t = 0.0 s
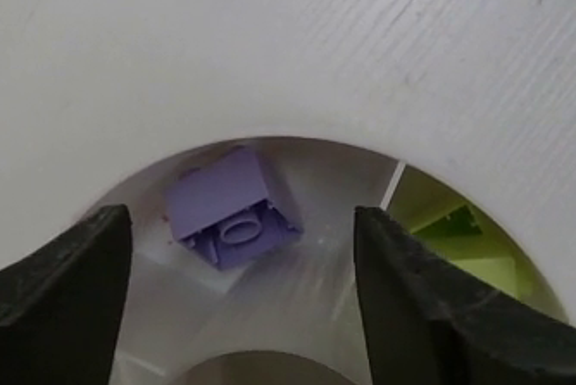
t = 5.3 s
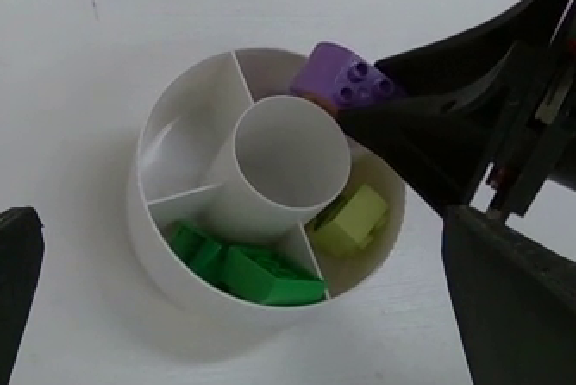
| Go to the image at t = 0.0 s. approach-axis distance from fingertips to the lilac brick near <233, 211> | 1.2 in |
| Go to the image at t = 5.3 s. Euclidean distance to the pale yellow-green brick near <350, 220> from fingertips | 9.1 in |
